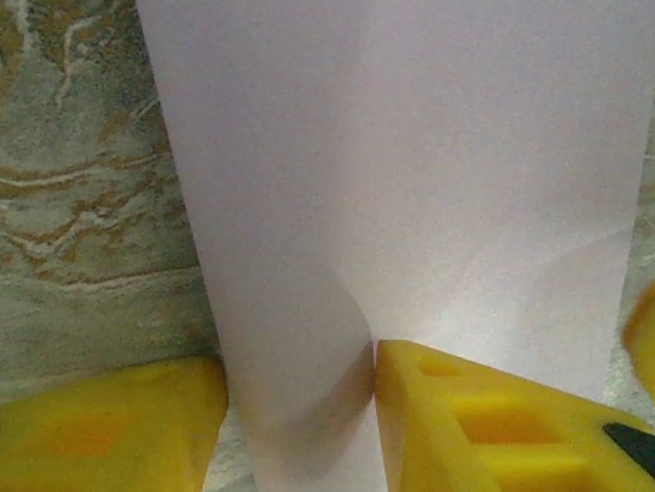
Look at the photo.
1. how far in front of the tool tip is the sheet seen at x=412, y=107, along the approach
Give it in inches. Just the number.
0.5
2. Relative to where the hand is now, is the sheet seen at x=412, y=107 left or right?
right
